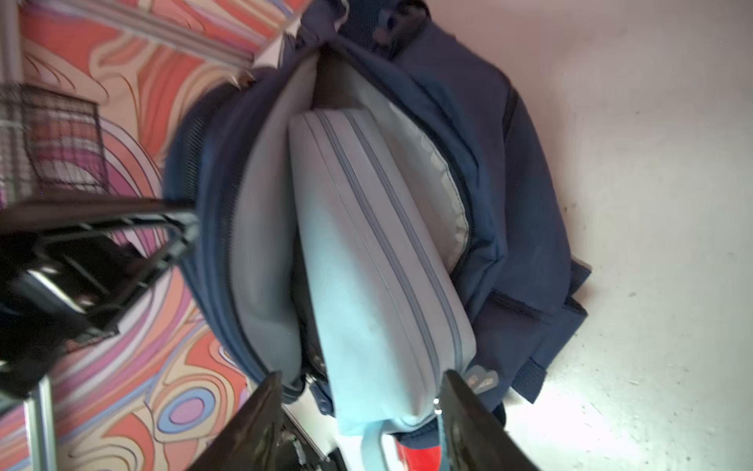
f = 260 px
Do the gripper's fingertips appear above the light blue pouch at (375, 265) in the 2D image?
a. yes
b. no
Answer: b. no
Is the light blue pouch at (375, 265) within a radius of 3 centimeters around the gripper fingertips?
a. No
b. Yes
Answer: a. No
